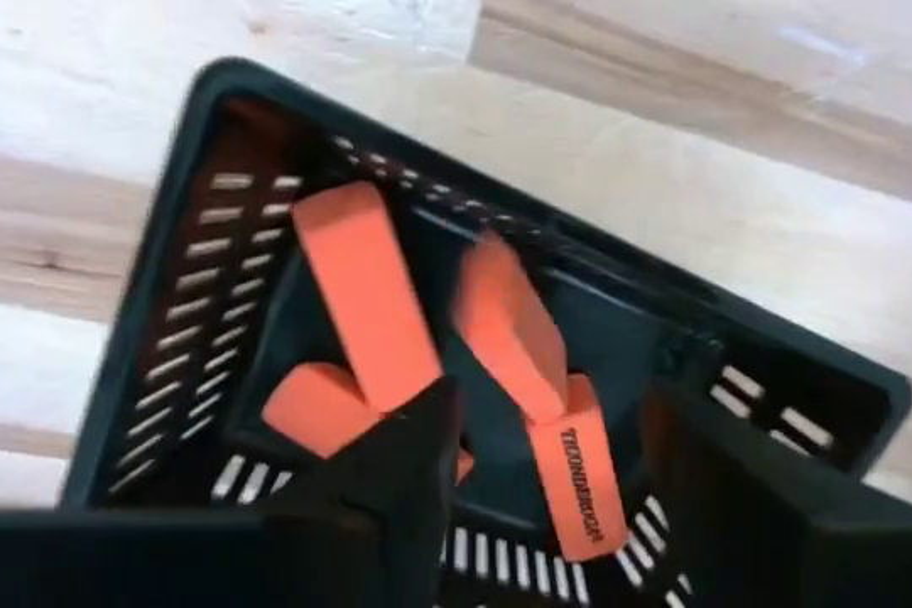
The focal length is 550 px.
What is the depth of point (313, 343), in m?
0.157
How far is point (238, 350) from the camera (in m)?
0.150
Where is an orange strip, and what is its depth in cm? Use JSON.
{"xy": [505, 323], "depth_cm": 12.8}
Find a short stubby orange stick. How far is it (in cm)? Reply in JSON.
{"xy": [343, 227], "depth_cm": 13.1}
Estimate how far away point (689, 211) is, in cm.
15.9
